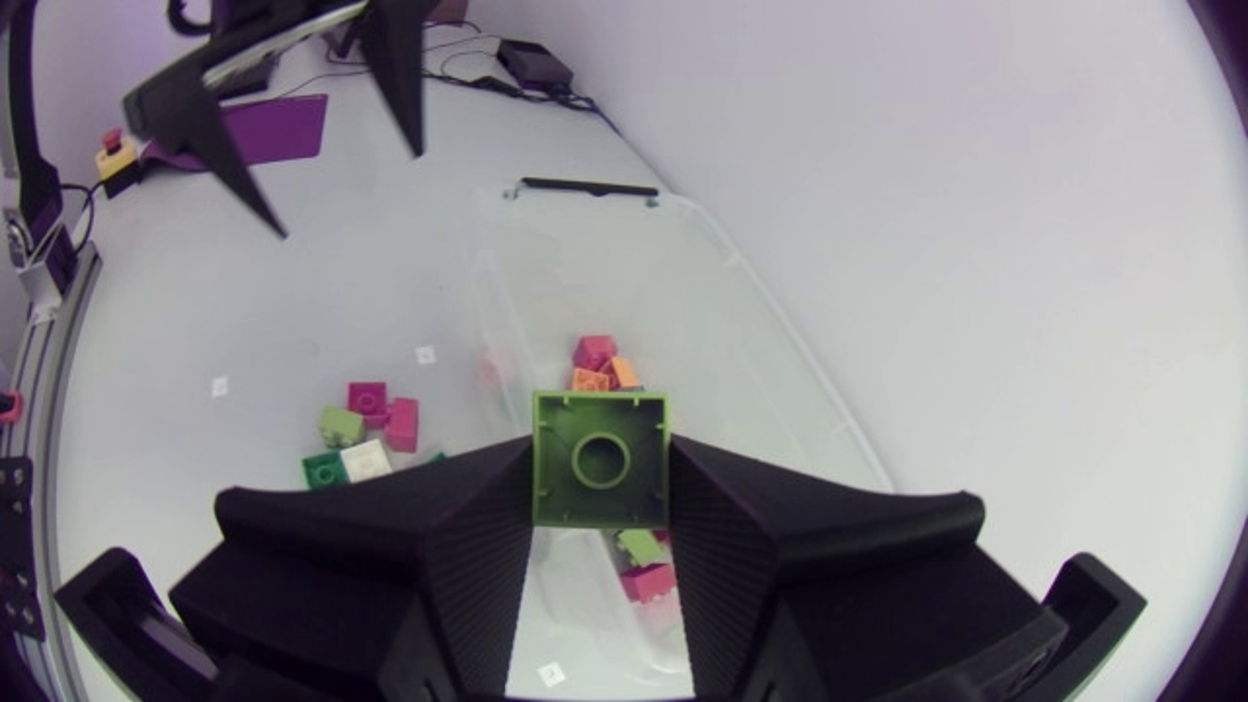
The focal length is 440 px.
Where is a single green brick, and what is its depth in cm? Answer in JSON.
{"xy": [599, 453], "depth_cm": 10.1}
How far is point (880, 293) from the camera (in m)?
0.47
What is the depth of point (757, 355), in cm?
30.1
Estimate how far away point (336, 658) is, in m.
0.03
